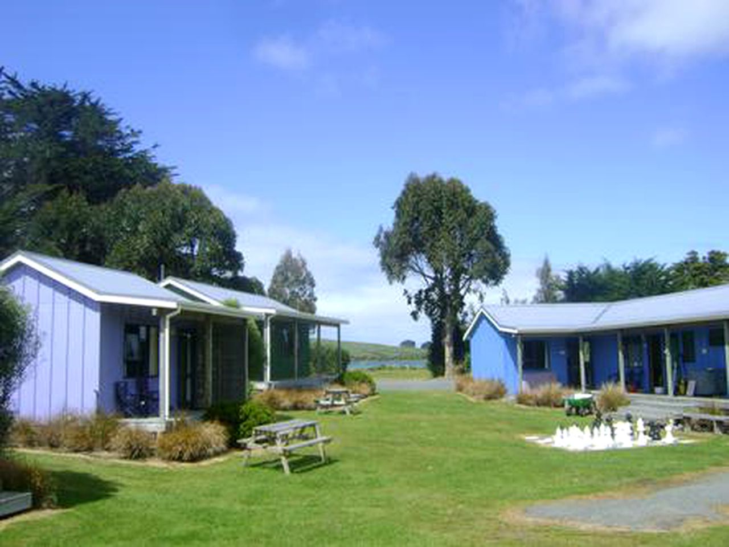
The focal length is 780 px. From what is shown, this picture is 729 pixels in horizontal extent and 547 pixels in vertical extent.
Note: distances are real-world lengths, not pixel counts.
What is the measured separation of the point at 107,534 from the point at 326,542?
2.59 m

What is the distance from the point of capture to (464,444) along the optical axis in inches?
697

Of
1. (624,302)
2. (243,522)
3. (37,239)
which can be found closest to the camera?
(243,522)

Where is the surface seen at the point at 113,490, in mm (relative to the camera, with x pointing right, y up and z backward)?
(-3769, -3256, -11789)

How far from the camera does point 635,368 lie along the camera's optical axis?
1197 inches

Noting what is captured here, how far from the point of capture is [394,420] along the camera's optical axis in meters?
22.5

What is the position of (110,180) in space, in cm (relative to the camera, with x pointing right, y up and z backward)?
(-1646, 600, -5091)

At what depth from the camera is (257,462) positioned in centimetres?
1494

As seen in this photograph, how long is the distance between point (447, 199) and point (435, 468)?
37540 millimetres

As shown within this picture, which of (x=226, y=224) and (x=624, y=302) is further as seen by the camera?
(x=226, y=224)

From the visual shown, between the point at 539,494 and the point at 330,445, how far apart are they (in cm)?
680

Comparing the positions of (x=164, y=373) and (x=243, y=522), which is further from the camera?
(x=164, y=373)

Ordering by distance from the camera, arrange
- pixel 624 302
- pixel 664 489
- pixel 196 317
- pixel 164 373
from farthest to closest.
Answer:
pixel 624 302 > pixel 196 317 > pixel 164 373 > pixel 664 489

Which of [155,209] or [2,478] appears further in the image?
[155,209]

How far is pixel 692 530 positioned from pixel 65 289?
42.2ft

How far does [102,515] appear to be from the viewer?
10.1 metres

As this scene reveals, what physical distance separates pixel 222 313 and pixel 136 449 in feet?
16.5

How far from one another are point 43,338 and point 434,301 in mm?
37494

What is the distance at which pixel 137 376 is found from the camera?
58.7 feet

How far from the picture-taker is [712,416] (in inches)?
778

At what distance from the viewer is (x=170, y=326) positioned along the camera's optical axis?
19.9m

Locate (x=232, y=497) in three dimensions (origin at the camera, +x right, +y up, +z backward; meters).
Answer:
(-1.95, -3.30, -11.59)

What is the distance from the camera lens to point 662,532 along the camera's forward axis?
8.63 metres
